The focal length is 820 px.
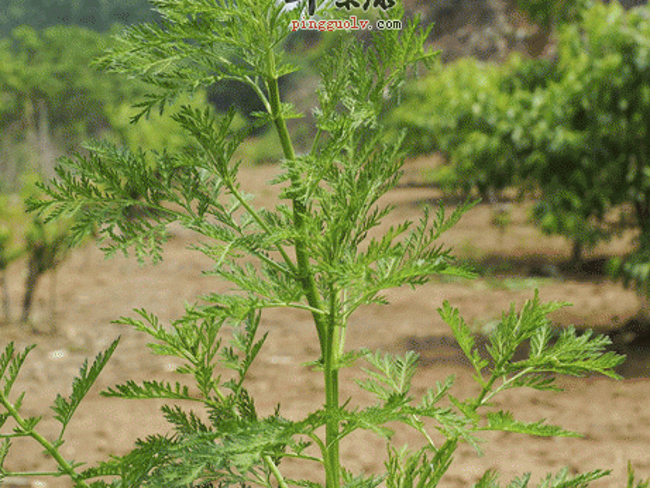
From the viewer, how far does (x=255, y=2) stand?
1069 millimetres

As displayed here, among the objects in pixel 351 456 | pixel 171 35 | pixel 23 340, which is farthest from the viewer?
pixel 23 340

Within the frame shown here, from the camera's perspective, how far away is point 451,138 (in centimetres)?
1111

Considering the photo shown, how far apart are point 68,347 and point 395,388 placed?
16.5ft

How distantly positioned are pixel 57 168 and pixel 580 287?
264 inches

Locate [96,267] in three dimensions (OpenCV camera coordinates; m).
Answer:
(-2.51, 0.25, 9.12)

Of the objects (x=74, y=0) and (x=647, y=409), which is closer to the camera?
(x=647, y=409)

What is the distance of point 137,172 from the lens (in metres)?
1.12

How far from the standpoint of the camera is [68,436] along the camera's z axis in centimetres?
402

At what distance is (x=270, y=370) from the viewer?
17.6 ft

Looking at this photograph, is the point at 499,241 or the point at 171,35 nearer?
the point at 171,35

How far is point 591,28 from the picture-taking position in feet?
17.7

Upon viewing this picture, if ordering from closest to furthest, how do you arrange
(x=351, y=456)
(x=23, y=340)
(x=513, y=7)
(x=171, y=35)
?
(x=171, y=35) < (x=351, y=456) < (x=23, y=340) < (x=513, y=7)

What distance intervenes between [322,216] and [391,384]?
33cm

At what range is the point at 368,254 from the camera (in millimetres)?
1051

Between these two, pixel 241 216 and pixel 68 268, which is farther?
pixel 68 268

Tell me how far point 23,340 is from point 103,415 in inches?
80.7

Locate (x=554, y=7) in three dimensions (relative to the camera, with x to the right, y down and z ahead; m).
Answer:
(2.62, -2.69, 9.30)

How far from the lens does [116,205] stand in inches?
44.8

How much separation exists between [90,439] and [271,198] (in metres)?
11.6

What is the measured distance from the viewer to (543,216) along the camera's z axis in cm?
571

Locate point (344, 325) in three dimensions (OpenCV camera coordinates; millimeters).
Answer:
(28, 113, 1147)

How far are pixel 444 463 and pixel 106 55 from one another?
718mm
